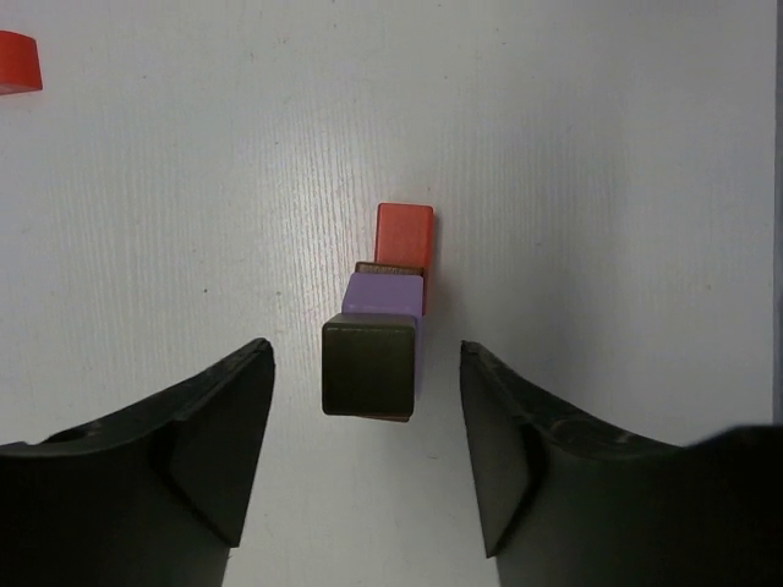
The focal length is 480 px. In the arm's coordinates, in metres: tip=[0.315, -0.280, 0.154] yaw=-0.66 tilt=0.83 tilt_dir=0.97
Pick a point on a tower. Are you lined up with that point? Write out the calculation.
Tower: at (384, 294)
Going straight down, the gripper lands at: (365, 352)
Offset right in the picture ≈ 0.004 m
Offset up in the picture ≈ 0.017 m
Picture right, in the arm's axes = (cos(yaw), sin(yaw)) = (cos(-0.66), sin(-0.66)) = (0.790, -0.613)
Picture up, in the arm's axes = (-sin(yaw), cos(yaw)) = (0.613, 0.790)
Move = offset right × picture right + offset up × picture up = 0.004 × (0.790, -0.613) + 0.017 × (0.613, 0.790) = (0.014, 0.011) m
Target = tip + move = (0.315, -0.280) + (0.014, 0.011) = (0.329, -0.269) m
Length of the move = √(0.014² + 0.011²) = 0.018 m
Lined up (within 0.02 m)? 0.018 < 0.02, so yes
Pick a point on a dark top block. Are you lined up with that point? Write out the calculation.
Dark top block: at (367, 382)
Going straight down, the gripper lands at: (365, 352)
Offset right in the picture ≈ 0.001 m
Offset up in the picture ≈ -0.009 m
Picture right, in the arm's axes = (cos(yaw), sin(yaw)) = (cos(-0.66), sin(-0.66)) = (0.790, -0.613)
Picture up, in the arm's axes = (-sin(yaw), cos(yaw)) = (0.613, 0.790)
Move = offset right × picture right + offset up × picture up = 0.001 × (0.790, -0.613) + (-0.009) × (0.613, 0.790) = (-0.005, -0.008) m
Target = tip + move = (0.315, -0.280) + (-0.005, -0.008) = (0.310, -0.288) m
Length of the move = √((-0.005)² + (-0.008)²) = 0.009 m
Lined up (within 0.02 m)? 0.009 < 0.02, so yes
